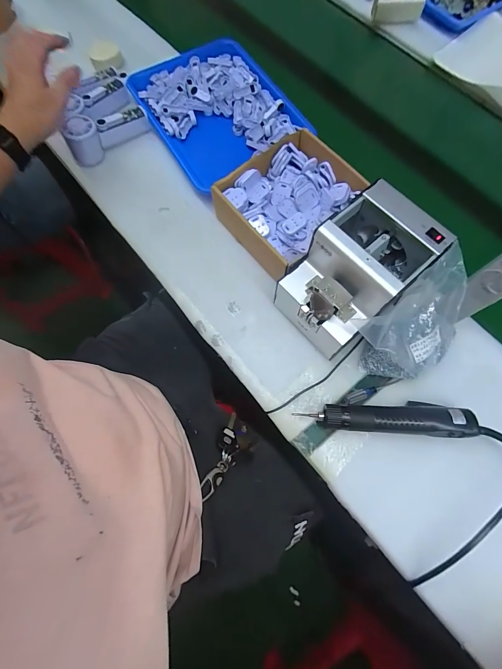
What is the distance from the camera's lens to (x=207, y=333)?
0.482 metres

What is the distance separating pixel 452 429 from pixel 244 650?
884 mm

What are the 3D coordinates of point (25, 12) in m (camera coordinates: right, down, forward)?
(-0.582, -0.832, 0.809)

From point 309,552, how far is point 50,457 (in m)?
0.855

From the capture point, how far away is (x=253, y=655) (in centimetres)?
82.7

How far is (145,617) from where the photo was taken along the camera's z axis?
233 mm

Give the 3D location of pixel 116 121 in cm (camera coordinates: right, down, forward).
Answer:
(-24.6, -39.1, 57.5)

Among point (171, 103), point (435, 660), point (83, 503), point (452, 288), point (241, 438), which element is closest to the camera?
point (83, 503)

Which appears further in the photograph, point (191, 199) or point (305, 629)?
point (305, 629)

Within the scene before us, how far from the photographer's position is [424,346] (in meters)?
0.415

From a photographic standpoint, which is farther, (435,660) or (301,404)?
(435,660)

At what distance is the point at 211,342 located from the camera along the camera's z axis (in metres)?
0.478

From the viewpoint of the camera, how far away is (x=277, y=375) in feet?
1.523

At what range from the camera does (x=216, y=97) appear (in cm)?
60.5

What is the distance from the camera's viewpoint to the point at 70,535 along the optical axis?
23.2 cm

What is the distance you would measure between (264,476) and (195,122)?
662mm

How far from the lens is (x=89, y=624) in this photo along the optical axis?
0.203m

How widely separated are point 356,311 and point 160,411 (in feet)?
0.957

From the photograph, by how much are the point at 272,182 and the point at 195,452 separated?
0.456 meters

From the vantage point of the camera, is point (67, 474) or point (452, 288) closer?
point (67, 474)

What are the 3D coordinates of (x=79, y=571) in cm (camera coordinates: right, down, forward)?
(-12.0, 16.6, 21.9)

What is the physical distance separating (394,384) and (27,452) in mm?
444

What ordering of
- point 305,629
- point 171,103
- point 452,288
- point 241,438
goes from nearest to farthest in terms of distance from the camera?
point 452,288
point 241,438
point 171,103
point 305,629
